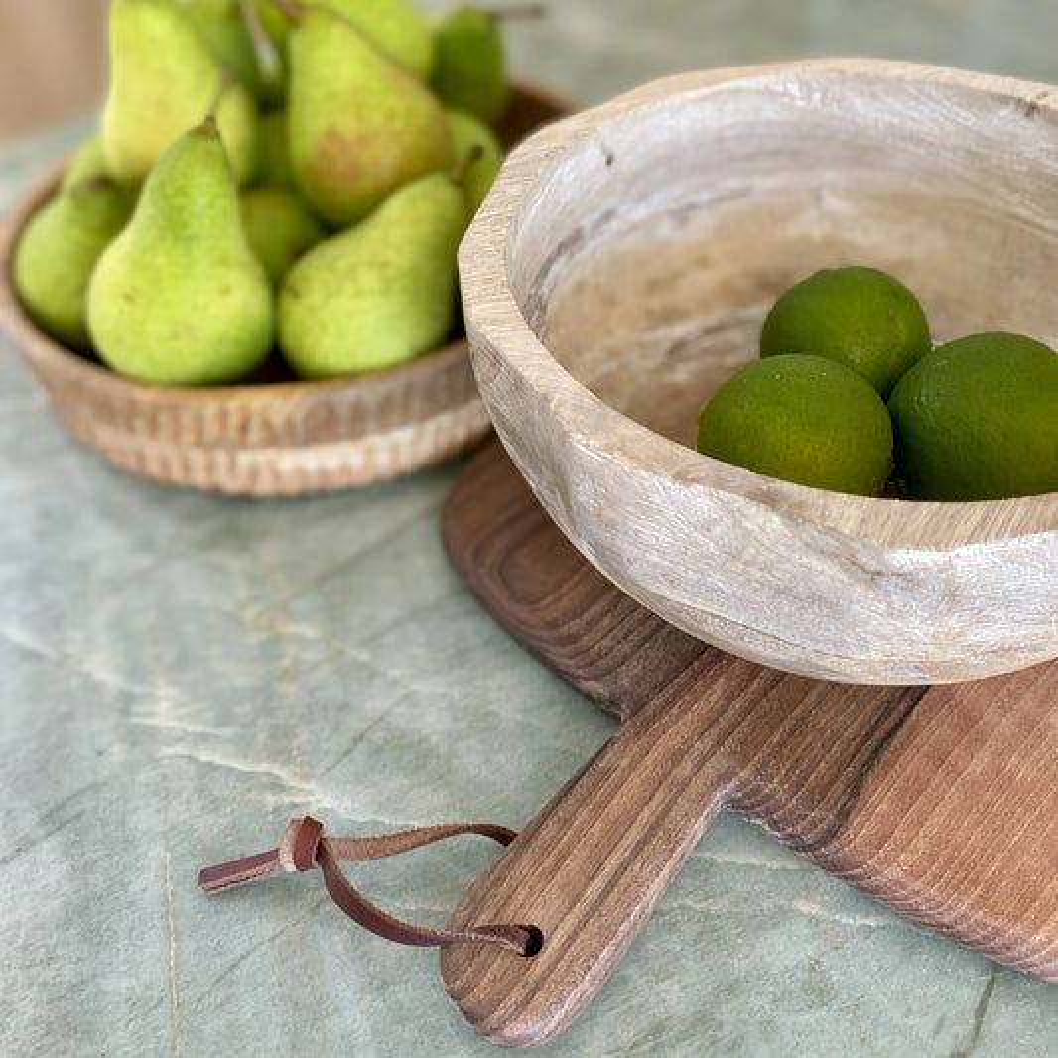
> Who's closer to the camera, the cutting board handle or the pear located at [183, 276]?
[A] the pear [B] the cutting board handle
B
> Which would be longer on a tape measure, the lime located at [800, 425] or the pear located at [183, 276]?
[A] the lime [B] the pear
B
> How wide does the cutting board handle measure?
[A] 4.2 centimetres [B] 2.7 centimetres [C] 1.1 centimetres [D] 1.7 centimetres
A
> How far off is the lime located at [800, 425] from whoever took this picture?
[A] 83.3 centimetres [B] 134.8 centimetres [C] 218.2 centimetres [D] 51.5 centimetres
D
> the pear located at [183, 276] broader than 5 centimetres
[A] No [B] Yes
B
